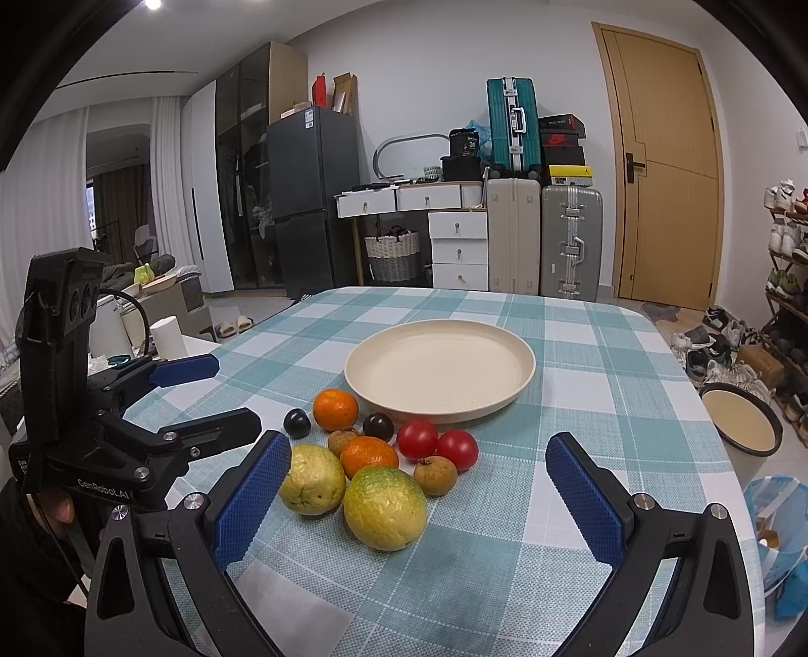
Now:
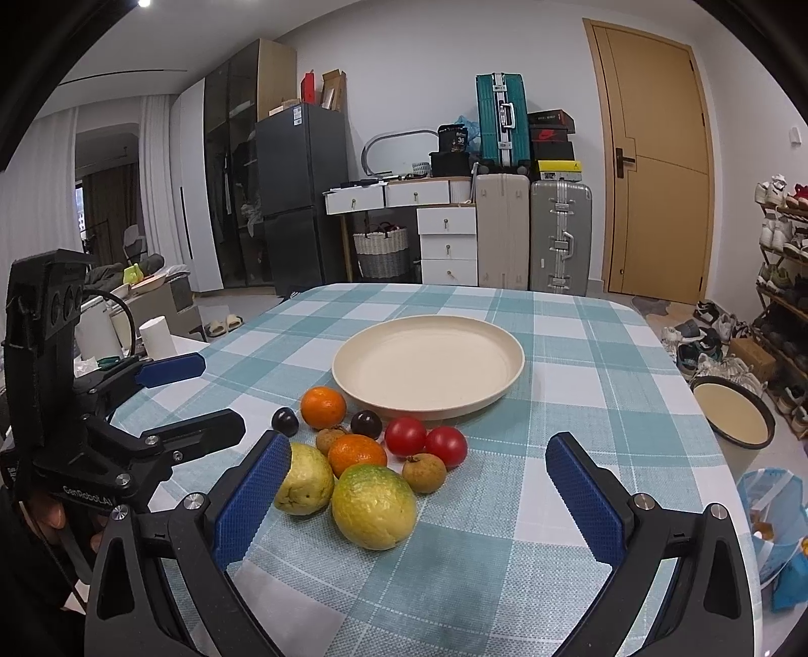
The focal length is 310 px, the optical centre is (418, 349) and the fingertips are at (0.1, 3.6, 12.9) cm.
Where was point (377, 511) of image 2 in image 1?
[389, 512]
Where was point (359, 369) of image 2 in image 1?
[371, 372]
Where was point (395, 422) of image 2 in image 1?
[407, 425]
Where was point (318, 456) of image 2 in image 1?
[330, 457]
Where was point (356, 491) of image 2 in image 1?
[368, 492]
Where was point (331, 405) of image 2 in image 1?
[343, 407]
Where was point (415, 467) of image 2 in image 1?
[426, 469]
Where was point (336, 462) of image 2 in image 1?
[348, 463]
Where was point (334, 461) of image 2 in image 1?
[346, 463]
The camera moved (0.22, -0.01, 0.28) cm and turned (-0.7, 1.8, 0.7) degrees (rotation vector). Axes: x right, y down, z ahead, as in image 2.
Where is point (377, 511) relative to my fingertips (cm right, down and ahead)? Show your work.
Same point in image 1: (389, 512)
Lens distortion: too large to triangulate
Estimated depth ≈ 14.0 cm
Right of the camera ≈ -2.1 cm
Down from the camera ≈ 8.1 cm
From the fingertips = (right, down, depth) − fingertips = (-2.1, 8.1, 14.0) − (0.1, 3.6, 12.9) = (-2.2, 4.5, 1.1) cm
Is that point where the fingertips would close? no
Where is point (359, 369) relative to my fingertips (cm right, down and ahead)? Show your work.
Same point in image 1: (371, 372)
Lens distortion: small
With the camera's turn undone = (371, 372) rotated by (0.7, -1.8, -0.7) degrees = (361, 369)
Disparity in x = 361 − 359 = 2 px, too small to triangulate
Estimated depth ≈ 34.1 cm
Right of the camera = (x − centre x) × depth ÷ focal length = (359 − 418) × 34.1 ÷ 310 = -6.5 cm
Down from the camera = (y − centre y) × depth ÷ focal length = (369 − 349) × 34.1 ÷ 310 = 2.2 cm
From the fingertips = (right, down, depth) − fingertips = (-6.5, 2.2, 34.1) − (0.1, 3.6, 12.9) = (-6.6, -1.4, 21.2) cm
Is that point where the fingertips would close? no
